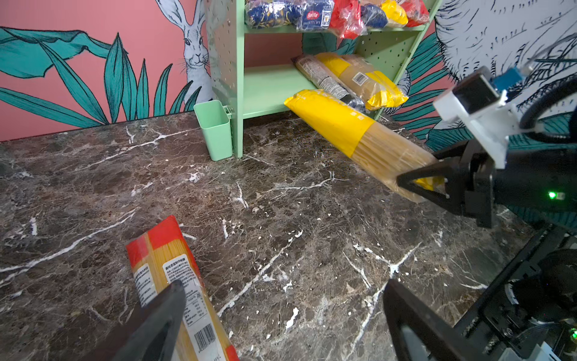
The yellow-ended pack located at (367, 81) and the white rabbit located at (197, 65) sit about 46.3 cm from each other.
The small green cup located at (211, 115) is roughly 5.7 cm across.
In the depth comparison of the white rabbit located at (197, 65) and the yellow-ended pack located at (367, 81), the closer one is the yellow-ended pack.
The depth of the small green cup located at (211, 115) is 48.1 cm.
